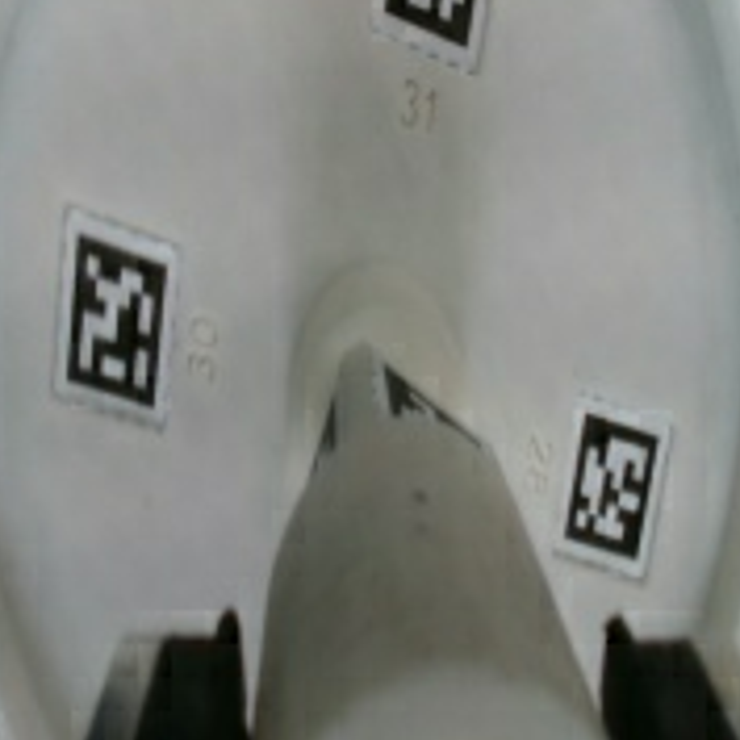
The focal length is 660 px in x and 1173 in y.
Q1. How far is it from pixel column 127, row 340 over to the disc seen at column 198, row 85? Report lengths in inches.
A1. The distance is about 1.5 in.

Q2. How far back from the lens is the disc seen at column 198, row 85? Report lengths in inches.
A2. Around 5.8 in.

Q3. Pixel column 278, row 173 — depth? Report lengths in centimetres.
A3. Somewhere near 15.4 cm.

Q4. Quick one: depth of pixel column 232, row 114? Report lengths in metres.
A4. It's roughly 0.150 m from the lens.

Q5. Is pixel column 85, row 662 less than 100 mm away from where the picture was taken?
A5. no

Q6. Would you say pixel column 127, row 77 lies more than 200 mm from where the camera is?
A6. no

